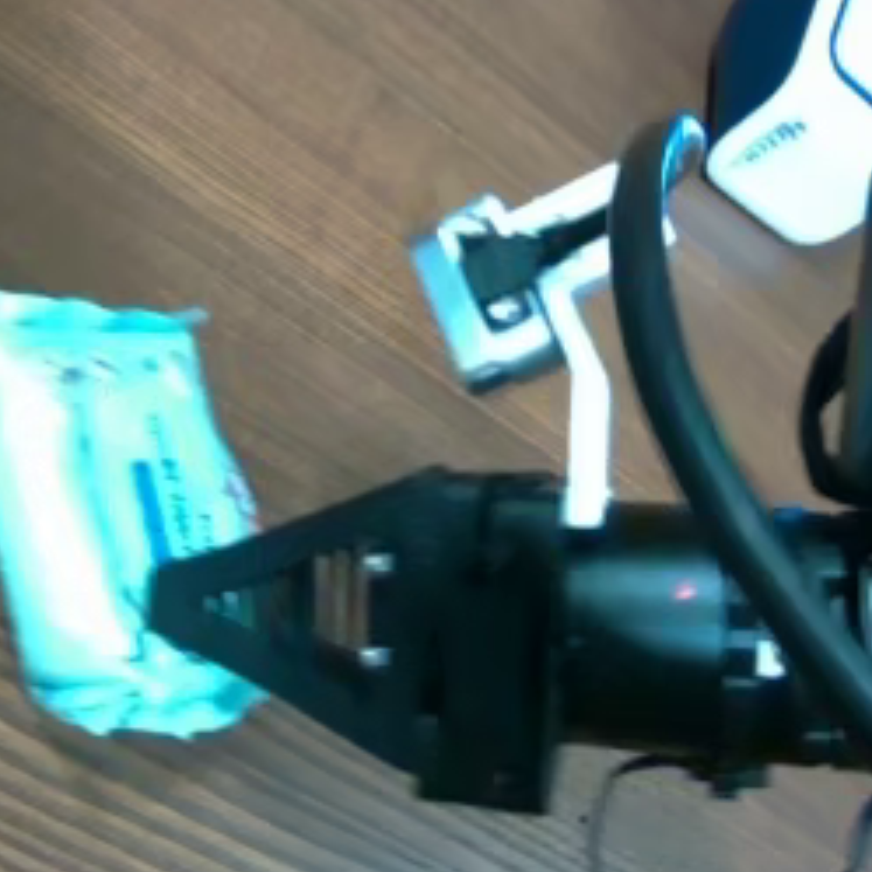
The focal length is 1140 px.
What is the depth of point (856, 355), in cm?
21.3
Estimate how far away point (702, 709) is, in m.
0.226
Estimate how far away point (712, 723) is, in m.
0.227
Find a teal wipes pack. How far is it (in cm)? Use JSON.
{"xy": [103, 471], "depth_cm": 28.4}
